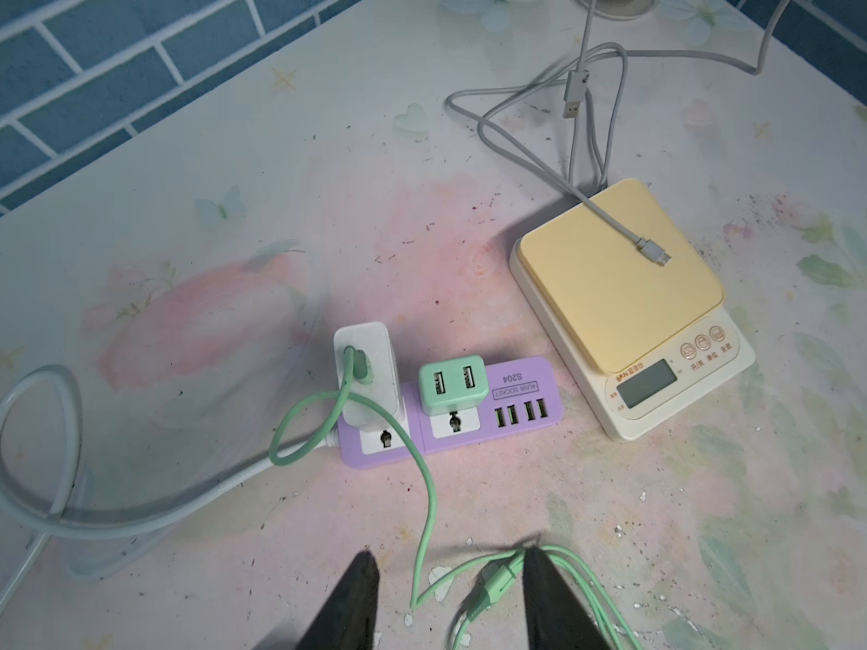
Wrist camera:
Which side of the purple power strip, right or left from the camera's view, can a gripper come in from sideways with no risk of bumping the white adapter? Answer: right
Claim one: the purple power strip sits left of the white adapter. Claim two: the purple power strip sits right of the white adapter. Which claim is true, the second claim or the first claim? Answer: the second claim
